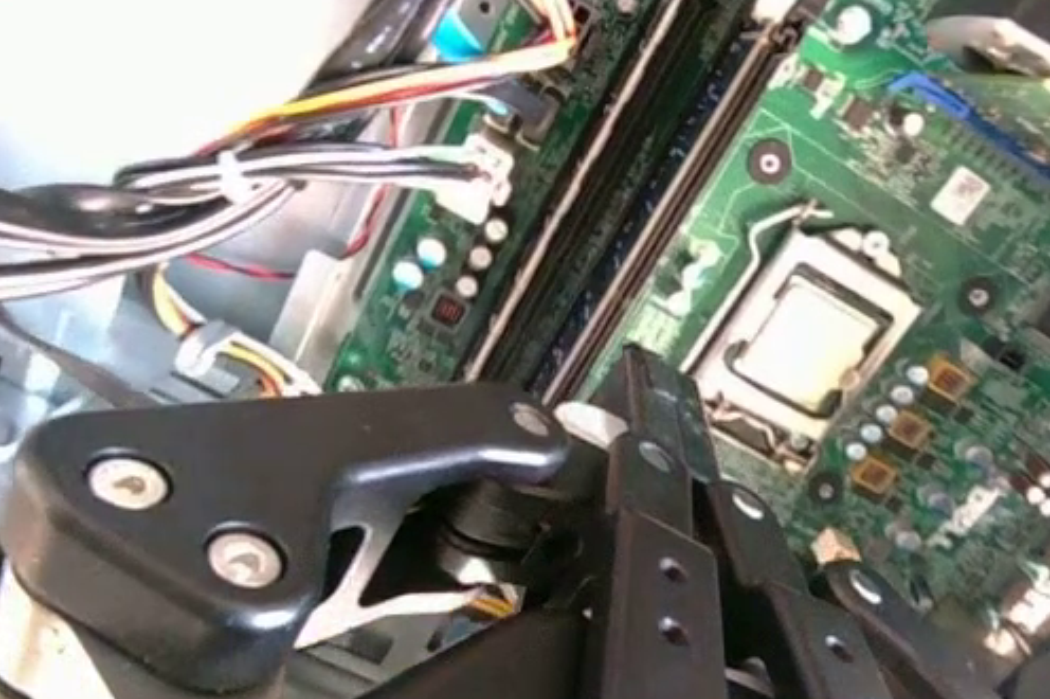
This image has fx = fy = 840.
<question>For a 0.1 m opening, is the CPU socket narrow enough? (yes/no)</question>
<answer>yes</answer>
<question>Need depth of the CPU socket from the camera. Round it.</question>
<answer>0.25 m</answer>
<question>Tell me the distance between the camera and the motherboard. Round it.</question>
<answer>0.23 m</answer>
